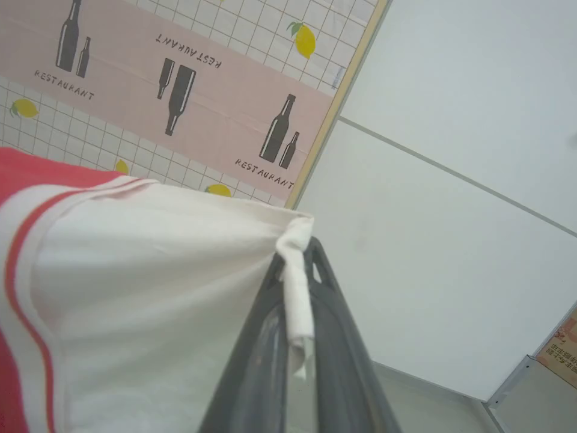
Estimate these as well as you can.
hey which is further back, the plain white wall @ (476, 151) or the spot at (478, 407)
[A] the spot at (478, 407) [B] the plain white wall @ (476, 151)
A

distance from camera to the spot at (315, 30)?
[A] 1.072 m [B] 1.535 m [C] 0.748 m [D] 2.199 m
C

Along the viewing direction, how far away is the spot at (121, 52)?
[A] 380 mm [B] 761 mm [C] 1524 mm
B

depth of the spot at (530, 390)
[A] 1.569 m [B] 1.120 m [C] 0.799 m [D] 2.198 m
A

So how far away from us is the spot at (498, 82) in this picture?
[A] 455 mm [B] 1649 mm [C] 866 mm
C

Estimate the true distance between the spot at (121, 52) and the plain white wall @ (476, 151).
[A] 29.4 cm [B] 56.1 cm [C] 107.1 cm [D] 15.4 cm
C

